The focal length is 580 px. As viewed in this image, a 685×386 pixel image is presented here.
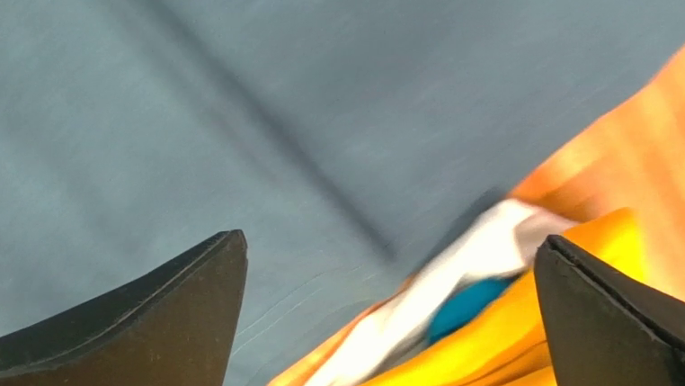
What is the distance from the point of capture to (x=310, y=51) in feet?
0.68

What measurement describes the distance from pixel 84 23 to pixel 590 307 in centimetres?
16.8

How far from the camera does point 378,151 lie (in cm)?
23.3

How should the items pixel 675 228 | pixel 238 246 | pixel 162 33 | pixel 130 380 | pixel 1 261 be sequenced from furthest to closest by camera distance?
1. pixel 675 228
2. pixel 1 261
3. pixel 162 33
4. pixel 238 246
5. pixel 130 380

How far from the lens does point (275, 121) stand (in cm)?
21.7

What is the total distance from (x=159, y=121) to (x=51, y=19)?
4.5 cm

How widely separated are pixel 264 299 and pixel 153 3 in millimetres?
127

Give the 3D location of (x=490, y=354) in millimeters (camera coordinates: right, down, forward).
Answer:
(61, 66, 236)

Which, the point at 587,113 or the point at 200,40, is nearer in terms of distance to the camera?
the point at 200,40

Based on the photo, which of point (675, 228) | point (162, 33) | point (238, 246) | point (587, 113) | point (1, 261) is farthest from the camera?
point (675, 228)

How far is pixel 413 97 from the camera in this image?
0.740 feet

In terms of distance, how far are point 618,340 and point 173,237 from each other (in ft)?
0.58

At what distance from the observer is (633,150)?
0.873 feet

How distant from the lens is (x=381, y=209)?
24.6cm

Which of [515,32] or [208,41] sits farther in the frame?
[515,32]

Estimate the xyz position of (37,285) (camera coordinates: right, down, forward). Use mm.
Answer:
(-113, 34, 225)

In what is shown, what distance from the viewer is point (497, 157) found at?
0.814ft

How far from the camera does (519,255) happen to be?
0.801 feet

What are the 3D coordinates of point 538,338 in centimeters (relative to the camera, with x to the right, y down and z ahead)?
(8.2, 6.0, 23.5)

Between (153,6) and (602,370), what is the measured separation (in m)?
0.17

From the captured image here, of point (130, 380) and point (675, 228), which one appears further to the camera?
point (675, 228)

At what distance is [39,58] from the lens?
7.42 inches

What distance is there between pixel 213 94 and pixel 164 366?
124 mm
